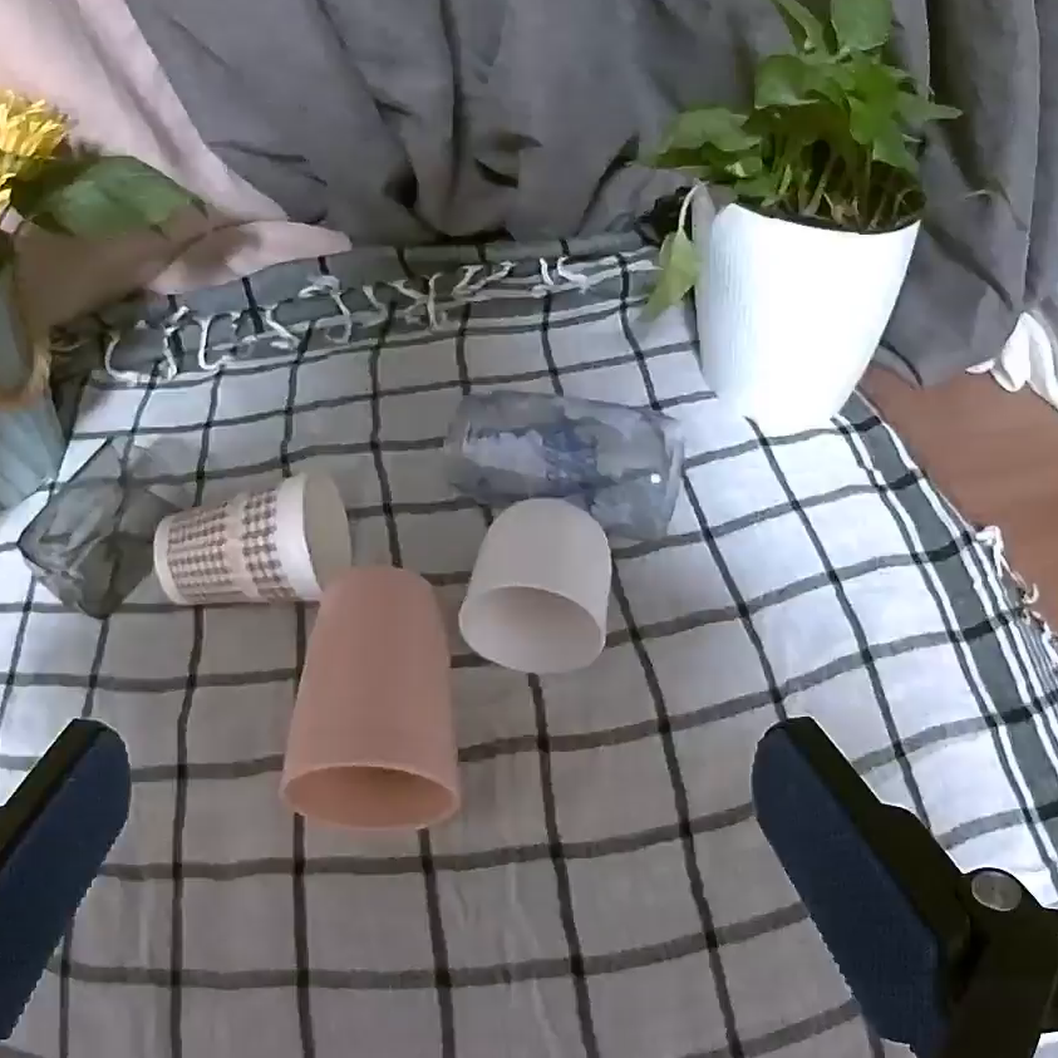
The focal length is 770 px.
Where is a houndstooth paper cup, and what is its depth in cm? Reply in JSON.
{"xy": [285, 540], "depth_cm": 36.9}
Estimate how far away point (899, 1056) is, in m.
0.216
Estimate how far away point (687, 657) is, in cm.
36.6
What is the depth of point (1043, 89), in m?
0.314
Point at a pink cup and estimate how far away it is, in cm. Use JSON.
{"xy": [375, 721], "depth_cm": 29.1}
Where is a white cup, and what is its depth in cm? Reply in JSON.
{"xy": [536, 608], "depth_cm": 34.5}
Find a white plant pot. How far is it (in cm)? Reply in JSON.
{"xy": [793, 301], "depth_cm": 38.2}
